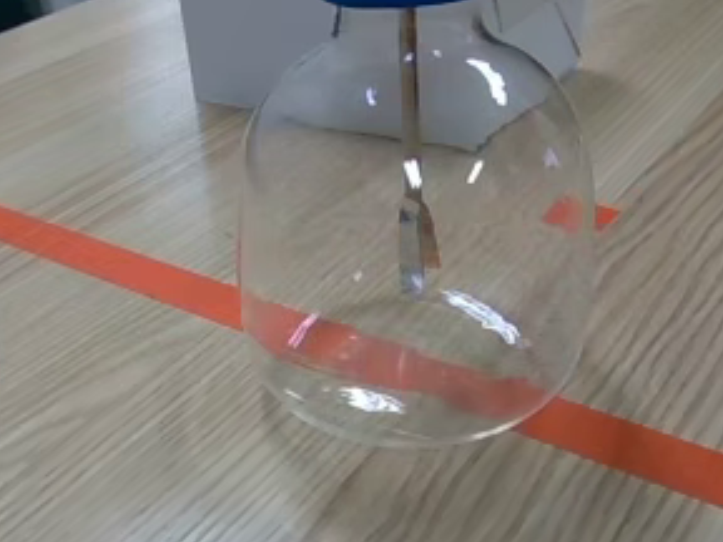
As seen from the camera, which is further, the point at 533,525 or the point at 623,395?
the point at 623,395

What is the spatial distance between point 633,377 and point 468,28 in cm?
11.2

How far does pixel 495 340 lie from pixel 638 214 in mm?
152

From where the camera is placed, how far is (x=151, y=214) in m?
0.379

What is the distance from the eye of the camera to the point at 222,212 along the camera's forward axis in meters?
0.379

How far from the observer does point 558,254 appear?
236 millimetres

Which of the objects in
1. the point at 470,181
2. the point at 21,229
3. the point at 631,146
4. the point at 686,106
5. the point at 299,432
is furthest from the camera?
the point at 686,106

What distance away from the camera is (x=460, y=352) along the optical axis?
233mm

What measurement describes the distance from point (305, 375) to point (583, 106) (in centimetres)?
25.8

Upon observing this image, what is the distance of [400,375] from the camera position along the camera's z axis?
23.4cm

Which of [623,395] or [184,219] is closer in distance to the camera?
[623,395]

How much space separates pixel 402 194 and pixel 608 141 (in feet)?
0.736

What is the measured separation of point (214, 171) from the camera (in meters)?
0.409

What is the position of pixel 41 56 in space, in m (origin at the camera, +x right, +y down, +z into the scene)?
(-0.178, -0.119, 0.548)

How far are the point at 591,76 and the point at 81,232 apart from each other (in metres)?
0.255

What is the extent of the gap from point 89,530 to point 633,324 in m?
0.171

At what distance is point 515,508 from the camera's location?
23.7 centimetres

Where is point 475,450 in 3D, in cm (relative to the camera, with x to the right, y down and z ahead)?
(2.9, 4.7, 25.6)

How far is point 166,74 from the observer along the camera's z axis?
0.516m

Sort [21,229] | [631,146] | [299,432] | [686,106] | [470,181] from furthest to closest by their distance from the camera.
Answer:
1. [686,106]
2. [631,146]
3. [21,229]
4. [299,432]
5. [470,181]

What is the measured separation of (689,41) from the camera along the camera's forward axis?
0.525 meters

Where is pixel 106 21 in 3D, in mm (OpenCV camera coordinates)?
(-154, -150, 600)

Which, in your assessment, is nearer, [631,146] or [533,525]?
[533,525]
